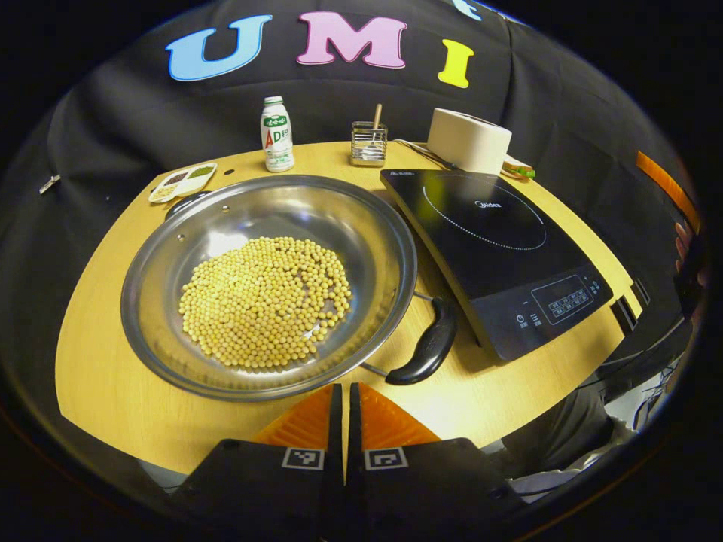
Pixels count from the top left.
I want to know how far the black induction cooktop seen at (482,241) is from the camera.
Around 10.0 inches.
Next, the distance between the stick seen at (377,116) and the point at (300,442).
Around 24.9 inches, point to point.
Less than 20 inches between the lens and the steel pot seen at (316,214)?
yep
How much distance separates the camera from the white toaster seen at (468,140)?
The white toaster seen at (468,140) sits about 17.0 inches away.
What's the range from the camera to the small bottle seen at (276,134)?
Looks like 15.3 inches.
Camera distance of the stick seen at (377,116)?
18.2 inches.
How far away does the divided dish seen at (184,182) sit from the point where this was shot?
It's roughly 15.9 inches from the lens.
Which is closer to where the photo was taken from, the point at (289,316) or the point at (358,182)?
The point at (289,316) is the nearer one.
